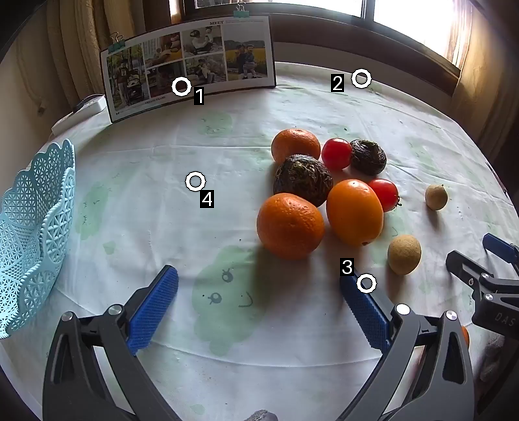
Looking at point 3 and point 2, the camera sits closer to point 3.
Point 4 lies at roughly 0.158 m from the camera.
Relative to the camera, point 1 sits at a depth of 0.256 m.
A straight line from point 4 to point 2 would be 0.417 m long.
